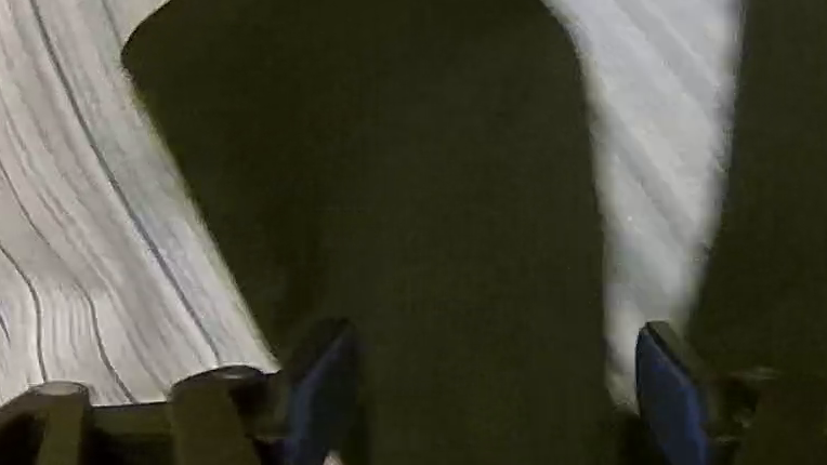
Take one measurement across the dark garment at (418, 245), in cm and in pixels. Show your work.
Actual size ≈ 10.1 cm
Endpoints: (261, 327), (591, 157)
Apparent size = sqrt((591 - 261)^2 + (327 - 157)^2) = 371 px
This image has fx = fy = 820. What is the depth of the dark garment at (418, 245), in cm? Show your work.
Distance = focal length * actual size / apparent size = 820 * 10.1 / 371 = 22.3 cm
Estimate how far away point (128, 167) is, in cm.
22.5
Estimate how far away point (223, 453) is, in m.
0.08
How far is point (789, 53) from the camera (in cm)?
22.2
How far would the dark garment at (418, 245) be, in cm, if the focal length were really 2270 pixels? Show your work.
Distance = focal length * actual size / apparent size = 2270 * 10.1 / 371 = 61.8 cm
